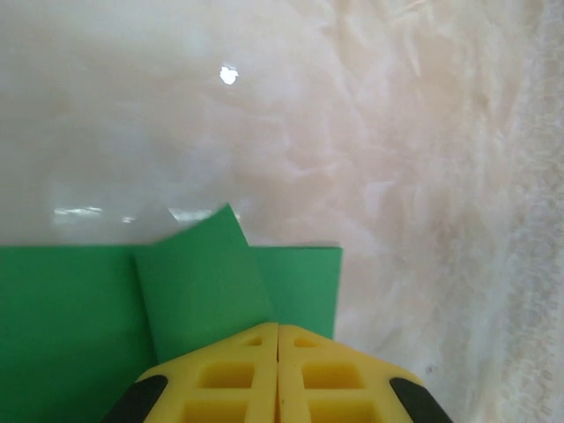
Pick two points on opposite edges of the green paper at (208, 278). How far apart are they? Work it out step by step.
Physical size ≈ 2.9 cm
Endpoints: (146, 303), (256, 260)
Apparent size = √((256 - 146)² + (303 - 260)²) = 118 px
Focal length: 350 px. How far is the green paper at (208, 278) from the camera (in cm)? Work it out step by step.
Distance = focal length · physical size / apparent size = 350 · 2.9 / 118 = 8.6 cm
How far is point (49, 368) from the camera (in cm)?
6.5
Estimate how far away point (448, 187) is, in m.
0.176
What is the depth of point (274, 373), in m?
0.066
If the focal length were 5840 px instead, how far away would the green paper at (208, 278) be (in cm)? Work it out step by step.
Distance = focal length · physical size / apparent size = 5840 · 2.9 / 118 = 143.5 cm
